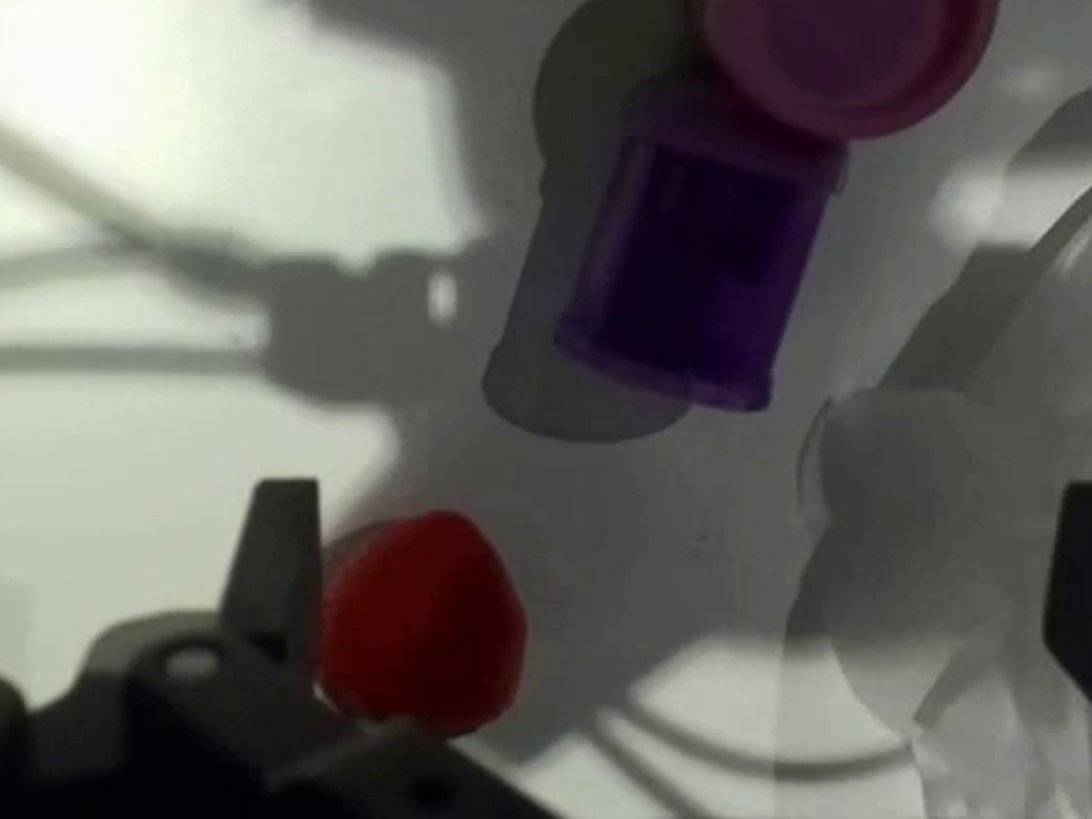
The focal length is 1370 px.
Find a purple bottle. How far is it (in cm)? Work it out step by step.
Location: (721, 183)
Endpoints: (602, 207), (802, 274)
Span in the image = √((802 − 602)² + (274 − 207)²) = 211 px
Physical span ≈ 4.1 cm
Depth = focal length × physical span ÷ span in the image = 1370 × 4.1 ÷ 211 = 26.6 cm
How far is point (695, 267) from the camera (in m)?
0.265
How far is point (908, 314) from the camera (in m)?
0.313
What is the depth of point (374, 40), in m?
0.286
